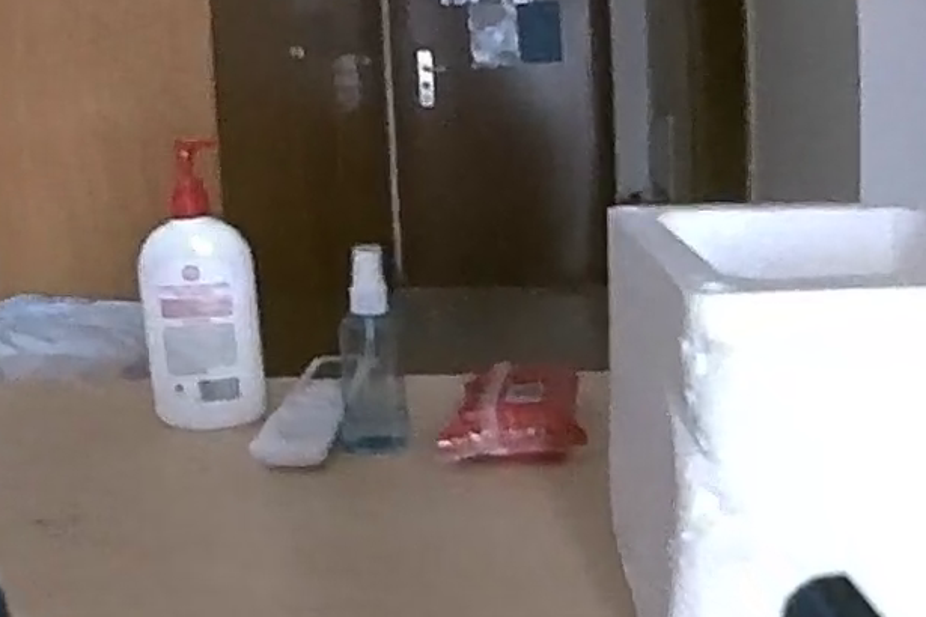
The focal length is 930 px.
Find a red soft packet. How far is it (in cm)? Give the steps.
Position in the image: (515, 414)
Edge pixels: (451, 414), (576, 412)
Size in the image = √((576 − 451)² + (414 − 412)²) = 125 px
True size ≈ 7.5 cm
Distance from the camera = focal length × true size / size in the image = 930 × 7.5 / 125 = 55.8 cm
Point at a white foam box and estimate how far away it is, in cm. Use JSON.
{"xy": [866, 456], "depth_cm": 26.4}
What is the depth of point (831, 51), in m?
1.69
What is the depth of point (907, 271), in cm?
39.7
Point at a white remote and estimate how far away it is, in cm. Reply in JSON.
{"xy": [297, 426], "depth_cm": 58.1}
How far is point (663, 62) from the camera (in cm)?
363.5
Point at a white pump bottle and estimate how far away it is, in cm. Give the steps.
Position in the image: (204, 334)
Edge pixels: (138, 292), (255, 278)
Size in the image = √((255 − 138)² + (292 − 278)²) = 118 px
True size ≈ 8.2 cm
Distance from the camera = focal length × true size / size in the image = 930 × 8.2 / 118 = 64.6 cm
